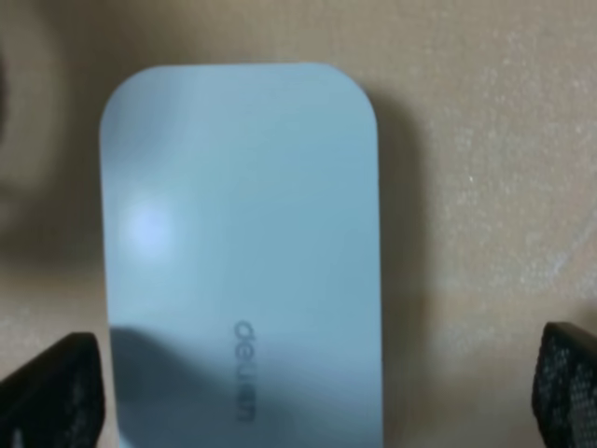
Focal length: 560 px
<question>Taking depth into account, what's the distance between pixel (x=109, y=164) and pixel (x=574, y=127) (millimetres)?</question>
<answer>Best guess: 111 millimetres.</answer>
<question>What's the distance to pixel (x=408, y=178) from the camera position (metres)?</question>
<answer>It's 0.144 metres away.</answer>
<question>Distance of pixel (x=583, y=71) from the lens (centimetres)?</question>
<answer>13.9 centimetres, roughly.</answer>
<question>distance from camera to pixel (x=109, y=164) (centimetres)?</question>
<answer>I'd say 11.9 centimetres.</answer>
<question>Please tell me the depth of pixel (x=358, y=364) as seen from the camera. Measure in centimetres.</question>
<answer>Roughly 12.1 centimetres from the viewpoint.</answer>
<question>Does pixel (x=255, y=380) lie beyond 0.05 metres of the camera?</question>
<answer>yes</answer>
